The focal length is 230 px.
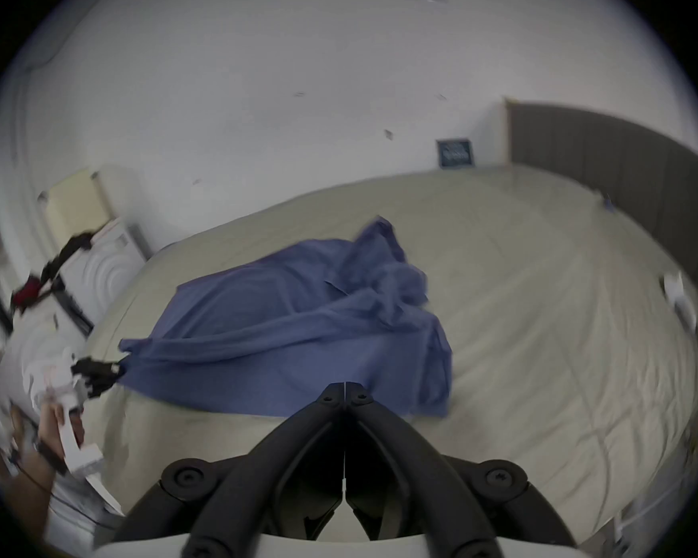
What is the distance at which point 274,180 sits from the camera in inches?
38.72

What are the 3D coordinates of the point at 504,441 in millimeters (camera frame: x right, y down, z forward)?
(139, 142, 134)

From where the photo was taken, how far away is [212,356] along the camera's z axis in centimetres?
28.3

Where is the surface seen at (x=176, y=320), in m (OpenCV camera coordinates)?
(-0.347, 0.080, 0.366)

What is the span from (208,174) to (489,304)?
4.113 feet

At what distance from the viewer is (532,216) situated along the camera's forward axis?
0.380m

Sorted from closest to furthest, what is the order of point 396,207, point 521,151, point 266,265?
point 266,265
point 396,207
point 521,151

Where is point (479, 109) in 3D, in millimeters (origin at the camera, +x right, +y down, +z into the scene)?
(618, -808, 757)

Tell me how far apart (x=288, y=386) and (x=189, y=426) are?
159mm

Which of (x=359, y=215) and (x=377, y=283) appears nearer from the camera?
(x=377, y=283)

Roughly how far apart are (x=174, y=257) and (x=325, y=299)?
2.803 ft

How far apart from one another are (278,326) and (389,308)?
5.81 inches

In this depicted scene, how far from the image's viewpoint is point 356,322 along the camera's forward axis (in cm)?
27.5

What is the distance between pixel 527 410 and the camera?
0.147m

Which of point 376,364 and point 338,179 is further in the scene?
point 338,179

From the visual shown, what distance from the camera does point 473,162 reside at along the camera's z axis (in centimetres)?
91.8

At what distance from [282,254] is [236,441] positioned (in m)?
0.331

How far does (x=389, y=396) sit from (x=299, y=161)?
1.024 metres

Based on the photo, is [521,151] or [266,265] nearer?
[266,265]

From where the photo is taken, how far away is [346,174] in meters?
0.983

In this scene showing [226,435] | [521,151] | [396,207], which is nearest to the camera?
[226,435]

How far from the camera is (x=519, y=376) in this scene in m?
0.177

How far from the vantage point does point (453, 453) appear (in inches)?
5.63
